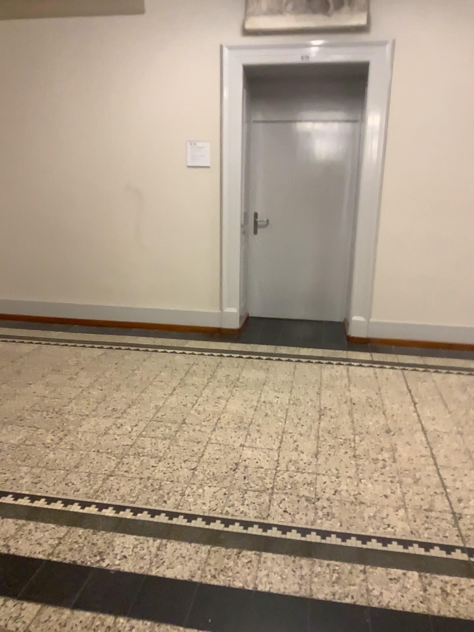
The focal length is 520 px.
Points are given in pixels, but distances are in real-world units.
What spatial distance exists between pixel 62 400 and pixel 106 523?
54.5 inches

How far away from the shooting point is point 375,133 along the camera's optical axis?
4344mm

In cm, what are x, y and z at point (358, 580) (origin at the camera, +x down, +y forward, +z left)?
(99, 190, -44)

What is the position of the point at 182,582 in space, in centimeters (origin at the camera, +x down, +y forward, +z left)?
(99, 188, 19)

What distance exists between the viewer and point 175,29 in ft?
14.6

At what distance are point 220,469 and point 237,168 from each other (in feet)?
9.42

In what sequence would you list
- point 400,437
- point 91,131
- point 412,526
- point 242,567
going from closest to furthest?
1. point 242,567
2. point 412,526
3. point 400,437
4. point 91,131

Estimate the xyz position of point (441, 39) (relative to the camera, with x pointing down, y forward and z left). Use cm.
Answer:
(-211, 409, -161)

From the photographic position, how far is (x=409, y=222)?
4.47 meters

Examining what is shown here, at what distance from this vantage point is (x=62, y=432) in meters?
2.98

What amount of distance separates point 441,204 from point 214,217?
1.96 m

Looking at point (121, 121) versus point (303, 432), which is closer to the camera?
point (303, 432)

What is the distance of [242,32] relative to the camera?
14.2 feet

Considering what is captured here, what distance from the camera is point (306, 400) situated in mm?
3477

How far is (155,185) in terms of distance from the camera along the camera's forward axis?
477 cm

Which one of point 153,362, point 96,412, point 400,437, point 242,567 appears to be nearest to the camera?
point 242,567

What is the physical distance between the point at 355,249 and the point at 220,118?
5.42ft

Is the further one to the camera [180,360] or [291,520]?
[180,360]

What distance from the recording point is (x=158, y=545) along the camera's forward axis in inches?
81.3

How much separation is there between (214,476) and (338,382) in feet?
4.92

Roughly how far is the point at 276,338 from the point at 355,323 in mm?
723

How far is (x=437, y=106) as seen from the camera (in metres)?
4.21

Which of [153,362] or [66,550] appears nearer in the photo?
[66,550]
